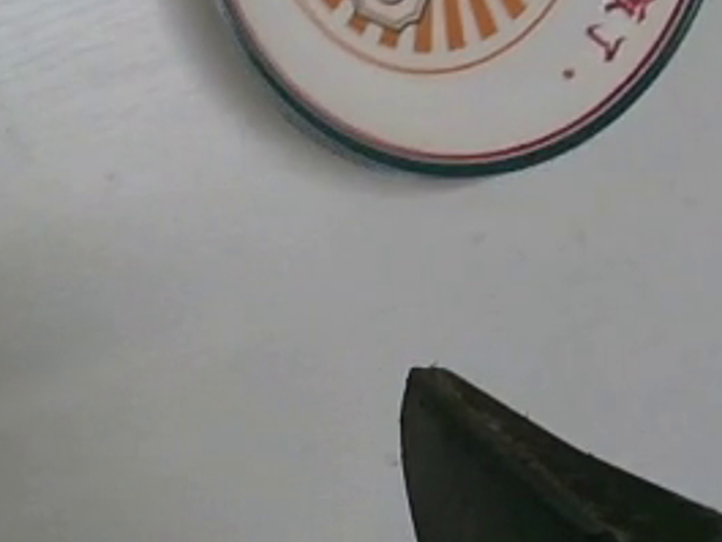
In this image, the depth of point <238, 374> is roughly 14 in.
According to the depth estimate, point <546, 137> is 14 in from the camera.
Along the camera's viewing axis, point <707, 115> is 17 in out.
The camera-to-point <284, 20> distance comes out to 13 in.
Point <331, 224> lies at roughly 14 in from the camera.
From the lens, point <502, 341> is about 16 in away.
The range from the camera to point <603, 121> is 15 in.
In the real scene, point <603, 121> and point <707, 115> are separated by 3 in, point to point.
